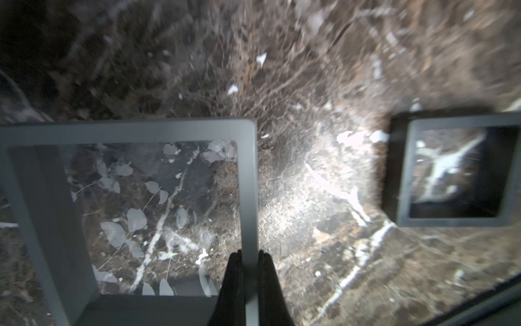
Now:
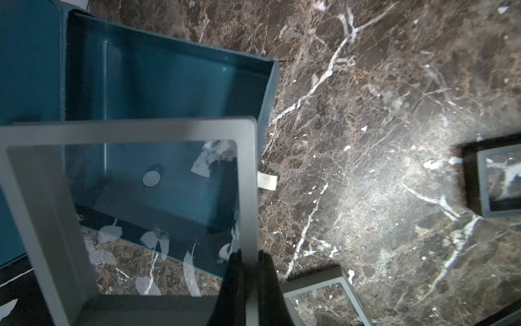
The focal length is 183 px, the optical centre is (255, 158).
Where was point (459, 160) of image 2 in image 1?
[384, 137]
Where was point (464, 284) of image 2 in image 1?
[358, 308]
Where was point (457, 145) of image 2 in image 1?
[386, 112]
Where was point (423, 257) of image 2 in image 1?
[317, 273]
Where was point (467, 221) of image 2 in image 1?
[377, 227]
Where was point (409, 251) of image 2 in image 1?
[300, 263]
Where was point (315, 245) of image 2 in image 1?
[176, 245]
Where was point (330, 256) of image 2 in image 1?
[198, 262]
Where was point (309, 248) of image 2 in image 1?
[168, 249]
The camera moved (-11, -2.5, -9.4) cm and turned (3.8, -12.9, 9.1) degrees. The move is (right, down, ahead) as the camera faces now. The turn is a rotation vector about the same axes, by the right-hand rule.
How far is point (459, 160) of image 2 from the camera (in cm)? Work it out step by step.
Same point in image 1: (384, 137)
Lens distortion: small
Without the rotation = (384, 137) rotated by (-3.8, 12.9, -9.1) degrees = (451, 118)
Parallax in y = 118 - 160 = -42 px
Pixels from centre = 118 - 158 = -40 px
Depth = (focal length * move down - pixels from centre * move ahead) / parallax = (183 * (-2.5) - (-40) * (-9.4)) / (-42) = (-457.5 - 376) / (-42) = -833.5 / (-42) = 19.8 cm
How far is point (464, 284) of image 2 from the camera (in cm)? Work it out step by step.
Same point in image 1: (358, 308)
Lens distortion: small, but non-square pixels can throw off triangulation
Depth by eye: about 22.7 cm
